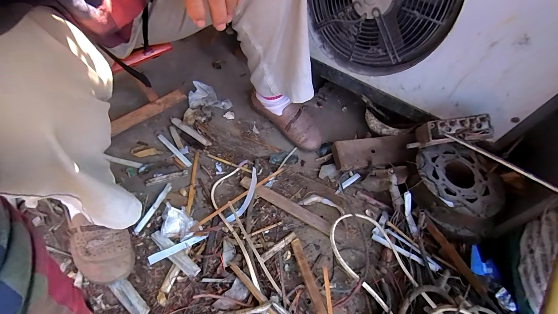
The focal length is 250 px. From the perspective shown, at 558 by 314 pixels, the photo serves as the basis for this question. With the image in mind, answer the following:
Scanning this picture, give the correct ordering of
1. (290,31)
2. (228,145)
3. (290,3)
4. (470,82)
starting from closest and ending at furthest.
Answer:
(290,3), (290,31), (470,82), (228,145)

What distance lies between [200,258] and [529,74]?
0.67 metres

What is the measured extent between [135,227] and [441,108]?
0.67 m

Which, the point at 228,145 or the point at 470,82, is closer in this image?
the point at 470,82

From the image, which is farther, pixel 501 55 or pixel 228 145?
pixel 228 145

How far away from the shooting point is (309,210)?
20.58 inches

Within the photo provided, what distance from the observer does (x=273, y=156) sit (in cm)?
60.5

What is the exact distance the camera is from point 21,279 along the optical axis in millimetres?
170

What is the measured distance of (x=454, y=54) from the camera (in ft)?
1.50

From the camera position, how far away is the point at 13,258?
16.7 centimetres

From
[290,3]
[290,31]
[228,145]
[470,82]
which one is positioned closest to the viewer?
[290,3]

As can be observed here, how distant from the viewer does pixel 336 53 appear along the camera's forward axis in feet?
2.02

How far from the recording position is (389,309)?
1.367 ft

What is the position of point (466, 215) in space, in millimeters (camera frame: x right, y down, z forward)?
(337, 106, 450)

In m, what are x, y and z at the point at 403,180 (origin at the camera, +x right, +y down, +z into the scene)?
(0.252, 0.047, 0.505)

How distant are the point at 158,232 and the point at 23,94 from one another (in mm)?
364

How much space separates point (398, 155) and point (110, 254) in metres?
0.60

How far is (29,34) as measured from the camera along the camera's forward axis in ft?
0.54

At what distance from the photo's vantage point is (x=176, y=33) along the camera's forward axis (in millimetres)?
456

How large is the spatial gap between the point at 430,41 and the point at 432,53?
2.1 cm

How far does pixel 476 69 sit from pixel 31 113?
23.67 inches

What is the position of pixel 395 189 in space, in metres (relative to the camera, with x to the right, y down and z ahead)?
(0.237, 0.067, 0.510)

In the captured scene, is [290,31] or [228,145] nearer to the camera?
[290,31]
